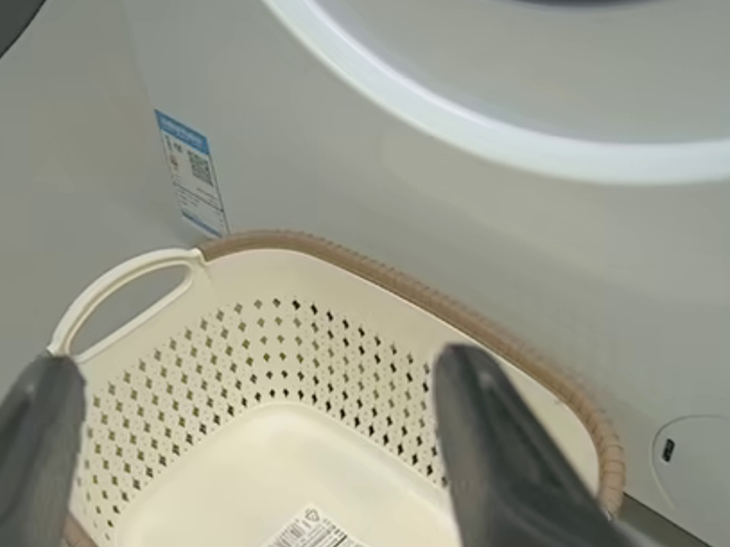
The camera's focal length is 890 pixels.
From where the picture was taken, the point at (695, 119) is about 37.9 cm away.
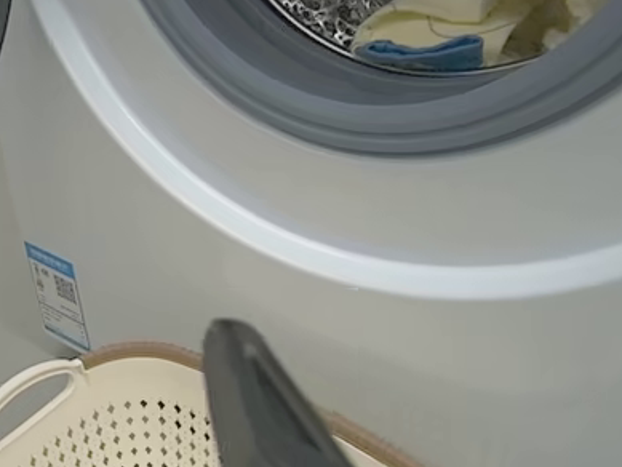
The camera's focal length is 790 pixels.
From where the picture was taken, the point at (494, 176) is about 43.5 cm away.
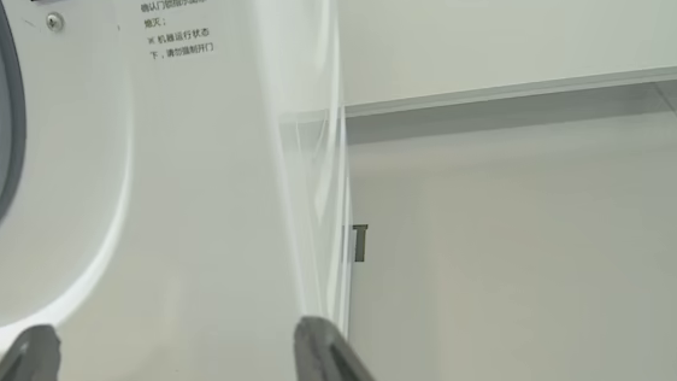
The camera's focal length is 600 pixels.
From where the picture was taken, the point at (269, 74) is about 26.3 cm away.
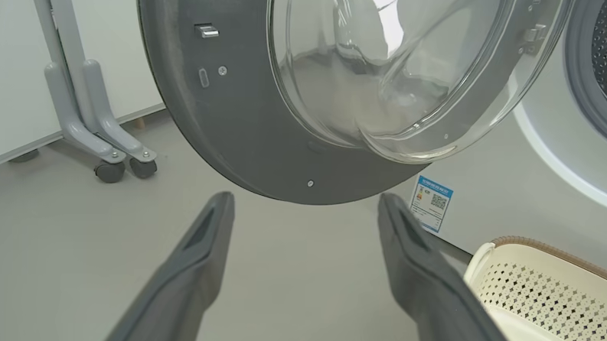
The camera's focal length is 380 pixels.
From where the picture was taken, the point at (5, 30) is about 72.2 cm away.
